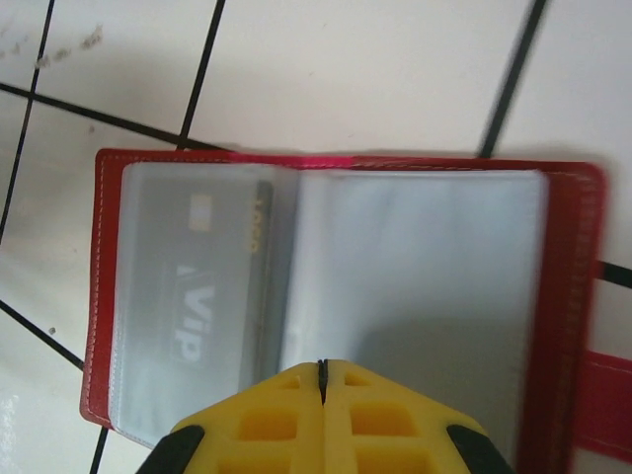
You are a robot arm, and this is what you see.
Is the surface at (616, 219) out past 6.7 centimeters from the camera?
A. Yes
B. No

A

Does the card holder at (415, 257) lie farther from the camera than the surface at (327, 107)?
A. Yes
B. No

B

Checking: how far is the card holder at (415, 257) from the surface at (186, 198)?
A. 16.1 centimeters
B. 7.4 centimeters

B

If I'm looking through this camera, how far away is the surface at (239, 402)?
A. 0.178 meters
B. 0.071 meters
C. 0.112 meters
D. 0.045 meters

B

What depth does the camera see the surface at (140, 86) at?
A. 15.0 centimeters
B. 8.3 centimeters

A

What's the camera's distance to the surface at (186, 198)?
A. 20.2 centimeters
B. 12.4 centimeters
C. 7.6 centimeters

B

